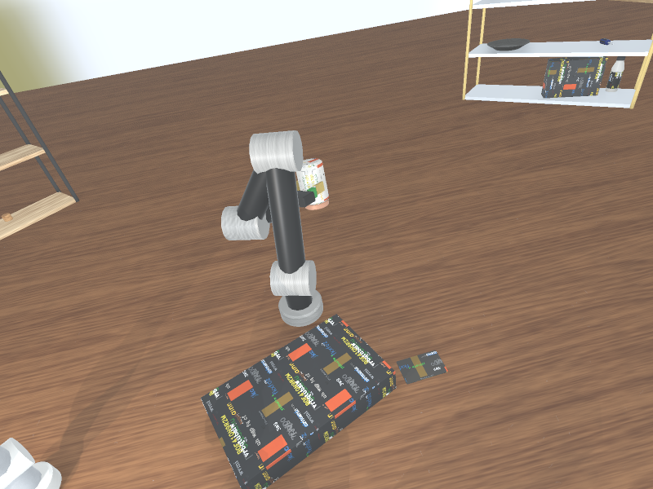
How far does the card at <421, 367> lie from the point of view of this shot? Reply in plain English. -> 0.744 meters.
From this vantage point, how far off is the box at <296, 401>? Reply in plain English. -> Looks like 0.662 meters.
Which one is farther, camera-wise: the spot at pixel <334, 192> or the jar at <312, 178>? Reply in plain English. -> The spot at pixel <334, 192>.
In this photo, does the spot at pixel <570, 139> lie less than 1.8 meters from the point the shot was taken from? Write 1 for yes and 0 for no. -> 1
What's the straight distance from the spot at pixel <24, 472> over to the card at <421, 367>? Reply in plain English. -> About 0.699 meters.
